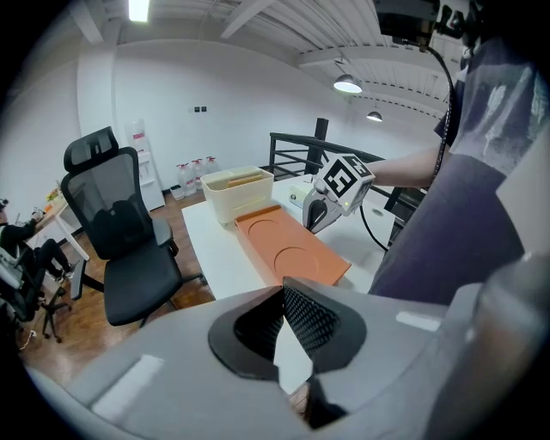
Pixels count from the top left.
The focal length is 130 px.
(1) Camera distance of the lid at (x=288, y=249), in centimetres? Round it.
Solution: 26
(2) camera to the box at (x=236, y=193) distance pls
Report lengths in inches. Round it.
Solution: 13
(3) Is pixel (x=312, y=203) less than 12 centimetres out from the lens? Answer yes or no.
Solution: No.
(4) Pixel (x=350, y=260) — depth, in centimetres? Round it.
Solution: 33
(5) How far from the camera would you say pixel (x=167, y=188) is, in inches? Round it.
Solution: 67
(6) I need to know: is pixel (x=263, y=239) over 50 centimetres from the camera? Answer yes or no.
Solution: No.
